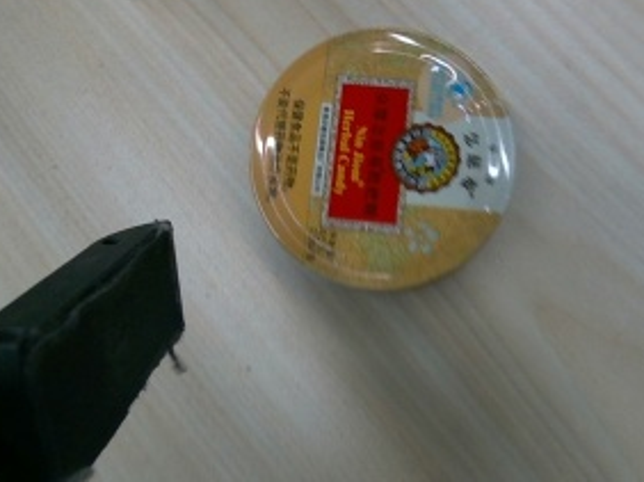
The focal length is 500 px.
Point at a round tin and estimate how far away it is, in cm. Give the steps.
Pixel: (384, 156)
Edges: (254, 159), (512, 159)
Apparent size = 512 - 254 = 258 px
True size ≈ 7.1 cm
Depth = focal length · true size / apparent size = 500 · 7.1 / 258 = 13.8 cm
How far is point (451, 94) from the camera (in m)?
0.137
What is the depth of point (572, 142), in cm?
14.9
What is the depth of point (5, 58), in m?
0.164
